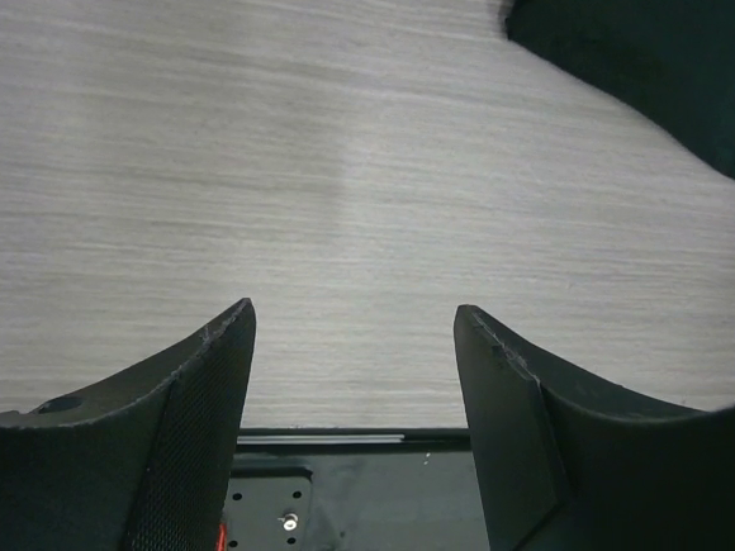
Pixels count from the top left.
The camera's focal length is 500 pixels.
Work out how far the gripper fingertips are from the black cloth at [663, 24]. Use a full sentence.
The distance from the fingertips to the black cloth is 270 millimeters.
